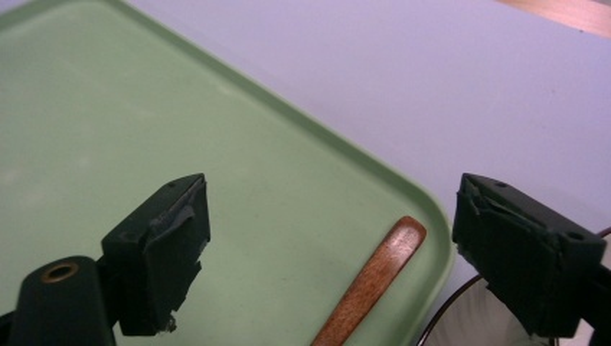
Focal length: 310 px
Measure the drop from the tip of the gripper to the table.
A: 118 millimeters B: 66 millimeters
B
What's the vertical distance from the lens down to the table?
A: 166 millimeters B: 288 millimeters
A
